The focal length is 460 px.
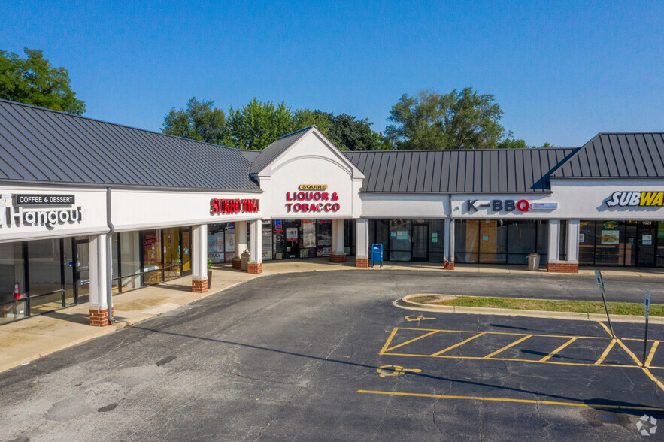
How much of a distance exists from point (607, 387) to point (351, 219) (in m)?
20.7

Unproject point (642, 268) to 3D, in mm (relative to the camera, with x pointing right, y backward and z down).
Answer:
(18729, -27781, 2880)

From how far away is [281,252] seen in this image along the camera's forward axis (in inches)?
1220

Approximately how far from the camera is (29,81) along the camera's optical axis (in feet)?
164

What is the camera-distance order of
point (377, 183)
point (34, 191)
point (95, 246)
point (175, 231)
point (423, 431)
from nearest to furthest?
point (423, 431)
point (34, 191)
point (95, 246)
point (175, 231)
point (377, 183)

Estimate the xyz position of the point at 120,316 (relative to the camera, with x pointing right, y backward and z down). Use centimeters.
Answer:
(-754, -1644, 339)

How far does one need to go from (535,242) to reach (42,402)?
27049mm

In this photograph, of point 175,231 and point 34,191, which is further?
point 175,231

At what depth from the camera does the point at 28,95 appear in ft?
159

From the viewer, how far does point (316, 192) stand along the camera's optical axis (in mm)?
27406

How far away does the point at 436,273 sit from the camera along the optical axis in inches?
1032

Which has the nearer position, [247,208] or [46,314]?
[46,314]

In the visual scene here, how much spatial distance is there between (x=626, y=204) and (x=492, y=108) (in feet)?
143

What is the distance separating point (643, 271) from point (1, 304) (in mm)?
31192

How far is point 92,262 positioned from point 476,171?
2194 centimetres

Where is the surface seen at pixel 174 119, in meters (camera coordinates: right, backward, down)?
(-24.32, -70.94, -15.69)

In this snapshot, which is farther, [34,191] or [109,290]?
[109,290]

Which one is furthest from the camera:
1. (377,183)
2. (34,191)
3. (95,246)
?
(377,183)

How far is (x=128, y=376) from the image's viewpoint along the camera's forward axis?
36.8 ft

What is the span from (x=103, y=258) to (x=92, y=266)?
0.41 meters

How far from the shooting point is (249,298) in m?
20.0

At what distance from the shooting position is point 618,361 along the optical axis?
12148mm

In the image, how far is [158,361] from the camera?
12305 millimetres
